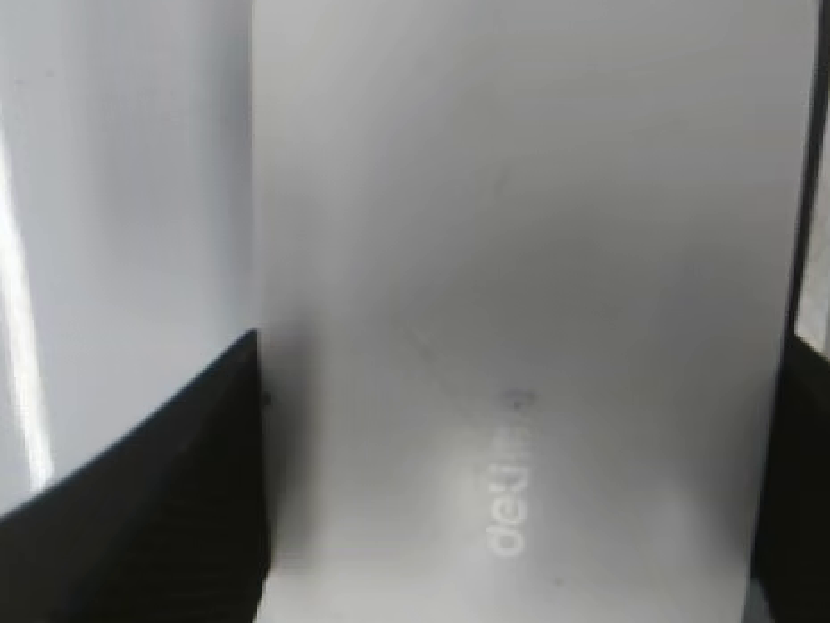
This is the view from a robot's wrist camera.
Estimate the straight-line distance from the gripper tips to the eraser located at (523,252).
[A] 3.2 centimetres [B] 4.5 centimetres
[A] 3.2 centimetres
